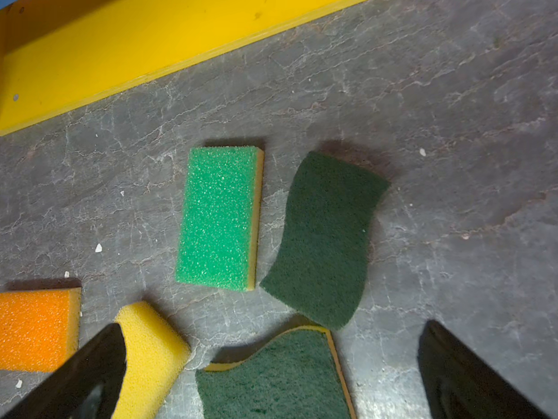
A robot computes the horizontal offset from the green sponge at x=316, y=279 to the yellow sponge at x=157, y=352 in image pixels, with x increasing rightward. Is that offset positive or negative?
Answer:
negative
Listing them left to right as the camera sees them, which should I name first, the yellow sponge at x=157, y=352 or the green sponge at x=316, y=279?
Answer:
the yellow sponge
